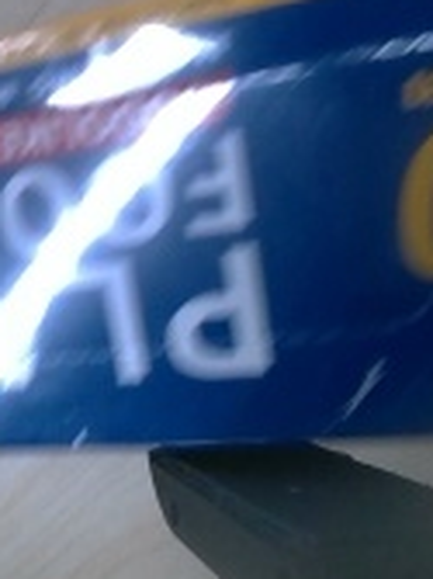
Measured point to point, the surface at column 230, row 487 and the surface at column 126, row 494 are 0.07 metres apart.
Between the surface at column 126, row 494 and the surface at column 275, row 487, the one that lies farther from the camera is the surface at column 126, row 494.
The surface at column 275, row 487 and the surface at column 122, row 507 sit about 0.07 metres from each other.
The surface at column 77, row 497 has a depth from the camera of 0.15 metres.
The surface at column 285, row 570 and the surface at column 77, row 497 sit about 0.09 metres from each other.
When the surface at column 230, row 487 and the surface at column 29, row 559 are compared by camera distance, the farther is the surface at column 29, row 559.
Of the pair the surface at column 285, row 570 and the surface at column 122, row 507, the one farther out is the surface at column 122, row 507.
